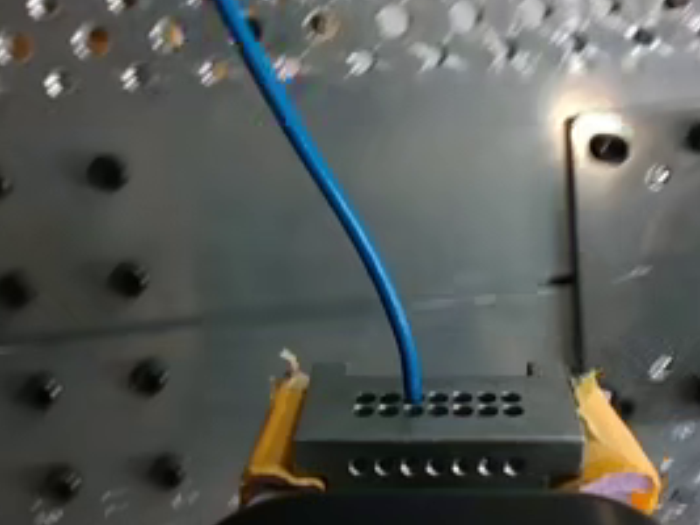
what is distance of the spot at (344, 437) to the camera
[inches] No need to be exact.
I'd say 4in.
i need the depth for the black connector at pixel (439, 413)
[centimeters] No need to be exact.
The depth is 12cm.
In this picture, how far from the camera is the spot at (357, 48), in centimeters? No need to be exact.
It's 22cm away.
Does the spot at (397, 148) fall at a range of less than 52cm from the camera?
Yep.
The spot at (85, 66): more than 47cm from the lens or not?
Nope.
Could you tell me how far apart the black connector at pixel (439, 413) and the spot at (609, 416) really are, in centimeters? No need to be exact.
It comes to 3cm.
